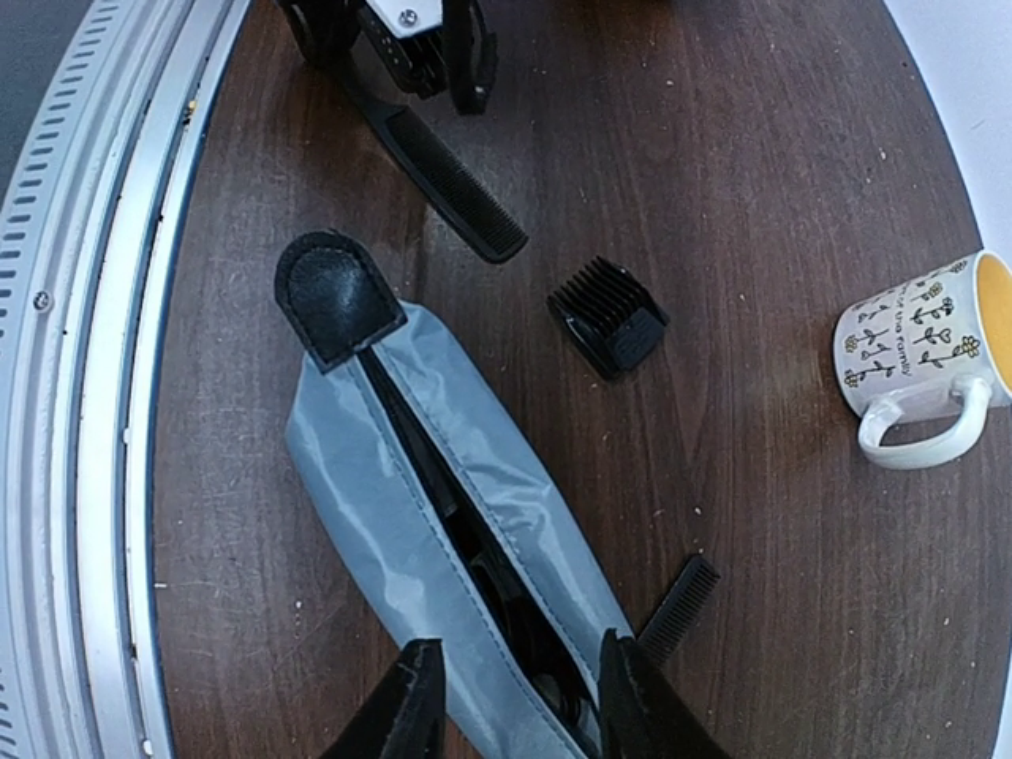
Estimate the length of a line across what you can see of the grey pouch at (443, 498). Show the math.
Actual span ~ 6.6 cm
Opposite edges: (345, 561), (529, 444)
Span in pixels = sqrt((529 - 345)**2 + (561 - 444)**2) = 218 px
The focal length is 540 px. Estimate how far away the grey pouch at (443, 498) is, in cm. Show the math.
Distance from the camera = focal length * actual span / span in pixels = 540 * 6.6 / 218 = 16.3 cm
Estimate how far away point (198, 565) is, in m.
0.21
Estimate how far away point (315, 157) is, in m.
0.26
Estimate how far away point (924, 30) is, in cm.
47.1
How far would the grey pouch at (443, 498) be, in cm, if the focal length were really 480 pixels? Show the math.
Distance from the camera = focal length * actual span / span in pixels = 480 * 6.6 / 218 = 14.5 cm
